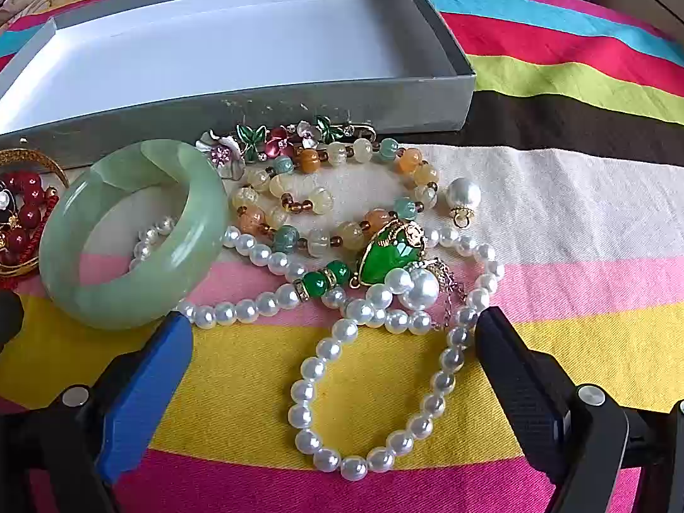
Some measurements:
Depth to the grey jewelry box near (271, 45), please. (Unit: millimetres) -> 222 mm
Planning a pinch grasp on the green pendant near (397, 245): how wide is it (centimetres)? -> 1.3 cm
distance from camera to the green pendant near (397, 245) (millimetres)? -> 125 mm
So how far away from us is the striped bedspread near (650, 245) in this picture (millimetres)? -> 134 mm
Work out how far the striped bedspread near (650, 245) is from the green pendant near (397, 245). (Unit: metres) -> 0.124 m
